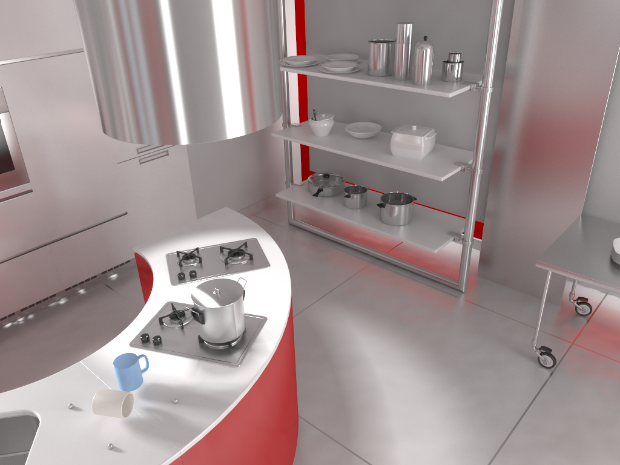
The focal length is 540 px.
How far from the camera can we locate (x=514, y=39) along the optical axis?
125 inches

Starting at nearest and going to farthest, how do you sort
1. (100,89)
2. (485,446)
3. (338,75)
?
(100,89) → (485,446) → (338,75)

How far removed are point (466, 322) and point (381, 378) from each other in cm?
79

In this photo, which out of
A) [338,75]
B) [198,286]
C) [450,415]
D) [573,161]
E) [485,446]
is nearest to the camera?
[198,286]

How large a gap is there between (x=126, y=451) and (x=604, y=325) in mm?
3031

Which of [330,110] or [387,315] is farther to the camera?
[330,110]

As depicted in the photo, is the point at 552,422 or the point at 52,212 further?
the point at 52,212

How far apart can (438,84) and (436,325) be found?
1509 mm

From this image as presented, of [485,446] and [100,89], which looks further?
[485,446]

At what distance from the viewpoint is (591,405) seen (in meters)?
2.84

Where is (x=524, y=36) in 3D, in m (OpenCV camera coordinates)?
(1.25, -1.14, 3.12)

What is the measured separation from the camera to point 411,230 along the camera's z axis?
3750mm

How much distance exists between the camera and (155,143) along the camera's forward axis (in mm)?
1678

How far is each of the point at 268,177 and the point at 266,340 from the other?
3.15m

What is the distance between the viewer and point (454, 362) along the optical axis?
3.16 m

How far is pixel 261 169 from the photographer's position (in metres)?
4.93

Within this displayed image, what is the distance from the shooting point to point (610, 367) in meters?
3.08

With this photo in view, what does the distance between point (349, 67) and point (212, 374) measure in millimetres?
2371

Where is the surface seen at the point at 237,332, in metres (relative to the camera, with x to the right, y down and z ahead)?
(-0.27, 0.37, 1.97)

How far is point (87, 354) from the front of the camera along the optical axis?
332 centimetres

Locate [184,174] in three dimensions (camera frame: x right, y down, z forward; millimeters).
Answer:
(-1004, -462, 4290)

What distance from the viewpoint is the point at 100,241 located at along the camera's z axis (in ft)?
12.8

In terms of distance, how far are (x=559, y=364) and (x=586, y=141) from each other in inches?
51.2
